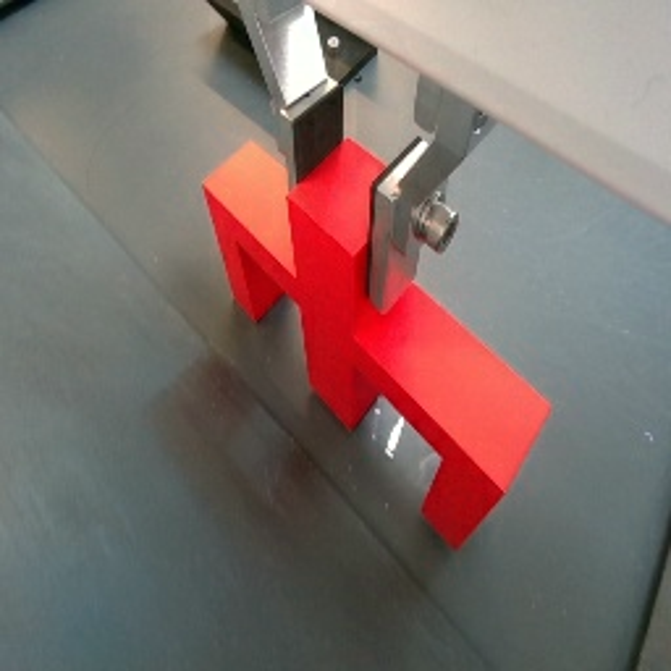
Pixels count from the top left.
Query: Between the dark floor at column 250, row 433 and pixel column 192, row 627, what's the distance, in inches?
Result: 2.7
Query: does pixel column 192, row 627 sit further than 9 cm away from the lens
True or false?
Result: true
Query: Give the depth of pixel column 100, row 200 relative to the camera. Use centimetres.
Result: 27.5
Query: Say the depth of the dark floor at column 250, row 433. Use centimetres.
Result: 20.9
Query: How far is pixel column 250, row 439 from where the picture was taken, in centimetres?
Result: 20.8
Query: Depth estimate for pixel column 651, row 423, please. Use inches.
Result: 8.5
